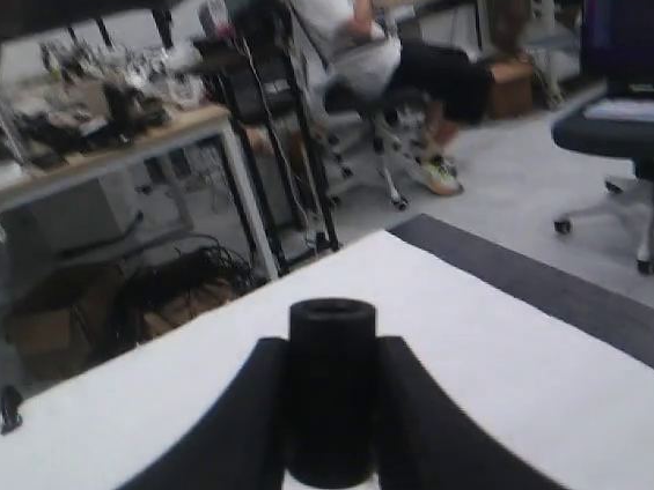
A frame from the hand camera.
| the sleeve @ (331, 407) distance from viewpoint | 106 millimeters |
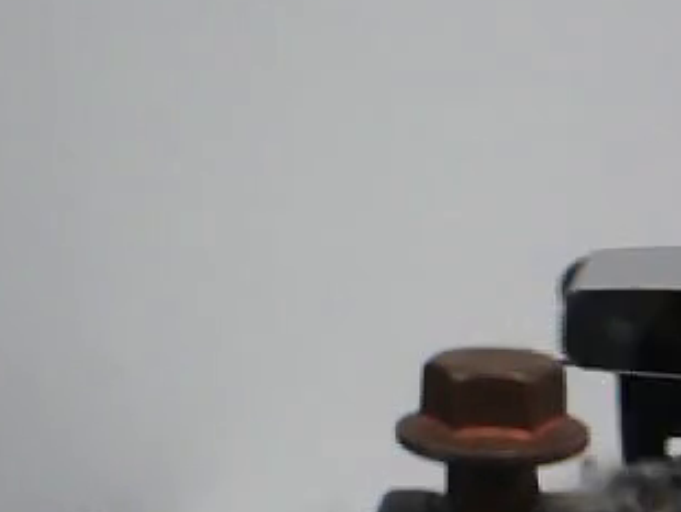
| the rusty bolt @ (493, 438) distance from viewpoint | 103 millimeters |
